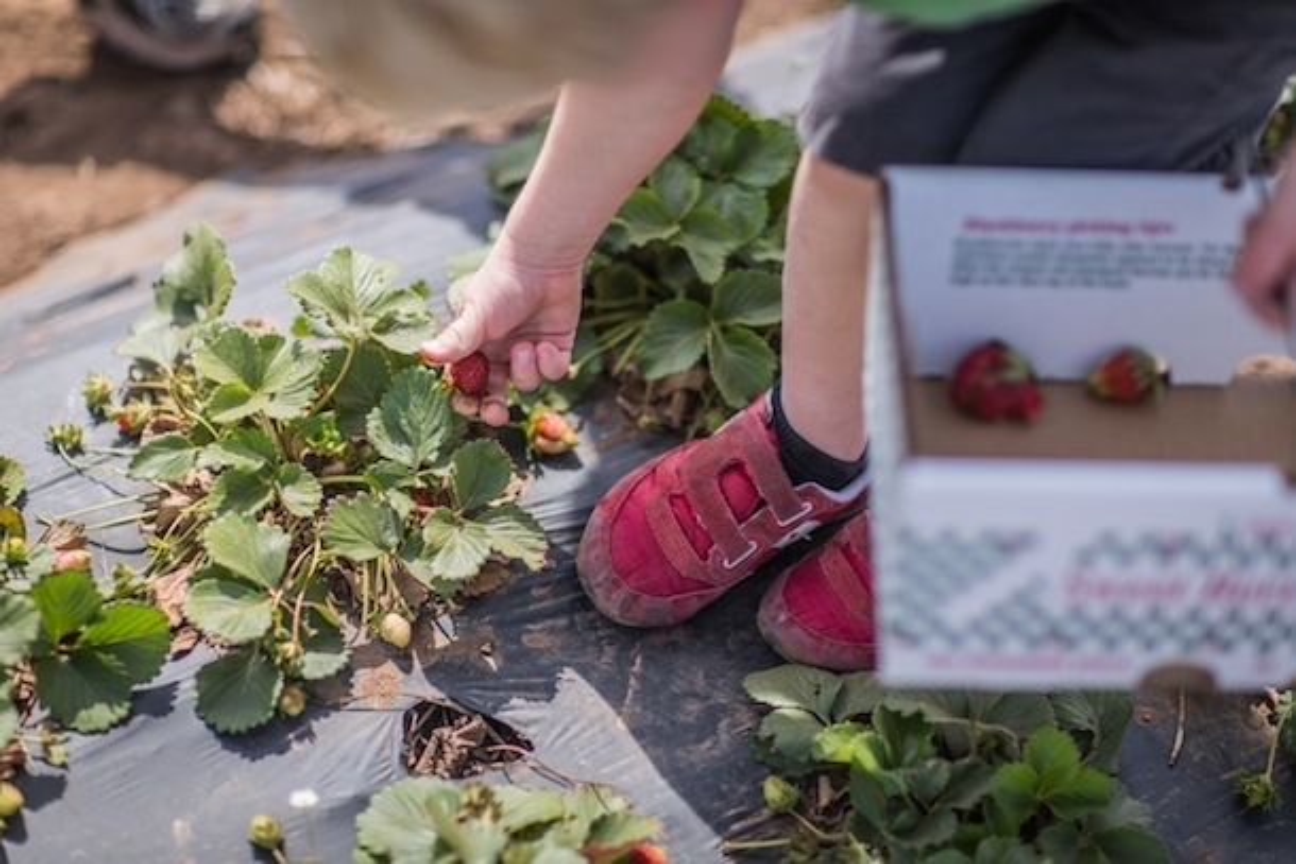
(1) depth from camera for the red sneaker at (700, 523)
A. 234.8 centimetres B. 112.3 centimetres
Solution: B.
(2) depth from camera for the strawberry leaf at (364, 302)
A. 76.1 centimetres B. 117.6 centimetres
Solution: B.
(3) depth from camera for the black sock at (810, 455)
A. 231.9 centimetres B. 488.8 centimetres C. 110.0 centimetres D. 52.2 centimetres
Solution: C.
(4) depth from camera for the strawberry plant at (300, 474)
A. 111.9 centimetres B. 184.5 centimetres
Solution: A.
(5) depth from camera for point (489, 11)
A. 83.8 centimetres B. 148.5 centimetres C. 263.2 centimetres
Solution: A.
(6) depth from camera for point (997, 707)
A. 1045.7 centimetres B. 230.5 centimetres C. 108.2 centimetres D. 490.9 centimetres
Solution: C.
